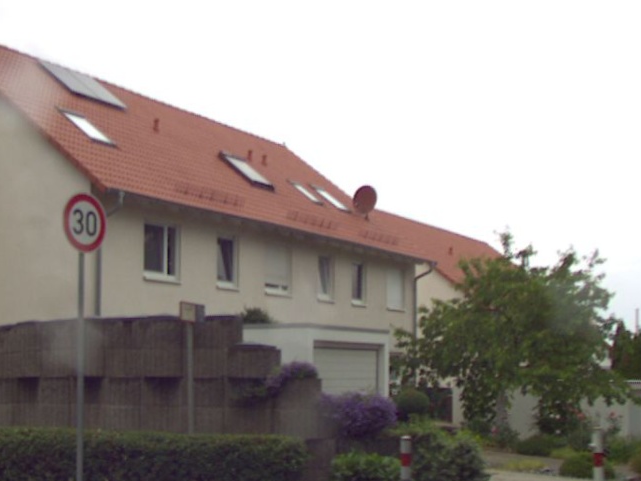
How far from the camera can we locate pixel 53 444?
32.2 feet

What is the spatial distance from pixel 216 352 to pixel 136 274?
11838 millimetres

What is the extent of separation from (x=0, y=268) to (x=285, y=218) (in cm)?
859

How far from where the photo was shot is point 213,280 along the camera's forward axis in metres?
24.5

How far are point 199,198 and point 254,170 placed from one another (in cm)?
752

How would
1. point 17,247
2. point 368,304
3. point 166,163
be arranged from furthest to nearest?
point 368,304 > point 166,163 > point 17,247

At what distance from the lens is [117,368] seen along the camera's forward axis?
10.6 m

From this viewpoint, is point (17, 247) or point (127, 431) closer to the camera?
point (127, 431)

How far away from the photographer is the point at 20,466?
1032 centimetres

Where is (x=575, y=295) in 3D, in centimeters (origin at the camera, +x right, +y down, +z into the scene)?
(653, 145, 2746)

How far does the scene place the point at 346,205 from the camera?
3533cm

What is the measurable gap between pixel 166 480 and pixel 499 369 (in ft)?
62.6

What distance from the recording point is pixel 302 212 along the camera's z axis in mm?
29913

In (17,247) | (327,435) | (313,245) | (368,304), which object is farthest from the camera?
(368,304)

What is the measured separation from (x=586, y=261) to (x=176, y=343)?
2074 cm

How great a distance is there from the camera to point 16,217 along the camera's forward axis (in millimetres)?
21509

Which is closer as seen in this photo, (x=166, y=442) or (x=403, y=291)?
(x=166, y=442)

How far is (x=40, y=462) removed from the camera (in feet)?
33.3

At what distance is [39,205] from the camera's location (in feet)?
69.6

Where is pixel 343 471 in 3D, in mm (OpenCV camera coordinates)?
(222, 2203, 9806)

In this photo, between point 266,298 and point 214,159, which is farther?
point 214,159

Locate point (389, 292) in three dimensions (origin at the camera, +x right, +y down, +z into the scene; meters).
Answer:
(2.19, 1.67, 33.64)

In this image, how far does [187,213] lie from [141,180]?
1698 millimetres
